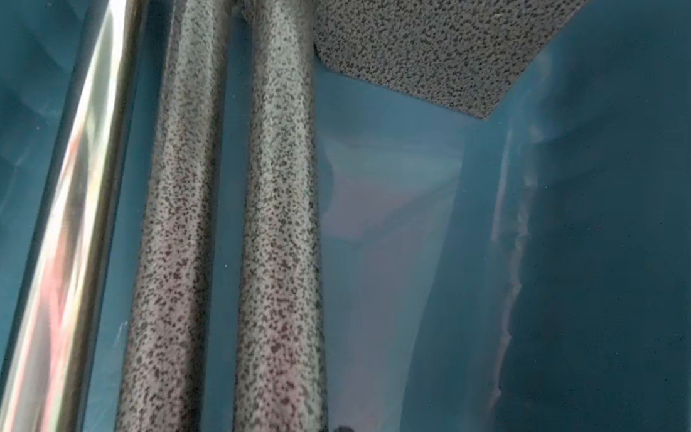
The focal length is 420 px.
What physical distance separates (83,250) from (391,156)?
14.0 centimetres

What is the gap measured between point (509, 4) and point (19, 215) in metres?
0.204

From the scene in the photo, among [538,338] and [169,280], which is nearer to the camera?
[169,280]

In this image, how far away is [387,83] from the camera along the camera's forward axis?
210 millimetres

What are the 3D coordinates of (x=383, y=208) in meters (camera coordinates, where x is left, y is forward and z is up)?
(-0.015, 0.200, 0.003)

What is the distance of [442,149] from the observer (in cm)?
21.5

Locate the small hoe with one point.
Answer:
(276, 227)

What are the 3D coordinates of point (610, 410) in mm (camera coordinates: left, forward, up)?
(-84, 151, -59)

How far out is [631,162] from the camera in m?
0.178

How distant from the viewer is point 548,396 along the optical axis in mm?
172

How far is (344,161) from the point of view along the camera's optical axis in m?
0.200

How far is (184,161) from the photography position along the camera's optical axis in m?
0.120

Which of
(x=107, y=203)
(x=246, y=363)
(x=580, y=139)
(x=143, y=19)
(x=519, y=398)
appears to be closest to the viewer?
(x=246, y=363)

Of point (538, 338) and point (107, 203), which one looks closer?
point (107, 203)

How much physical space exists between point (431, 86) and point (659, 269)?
109mm

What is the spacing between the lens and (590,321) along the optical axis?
0.170m

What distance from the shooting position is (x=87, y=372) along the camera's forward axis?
0.342 ft

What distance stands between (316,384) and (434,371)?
0.368ft
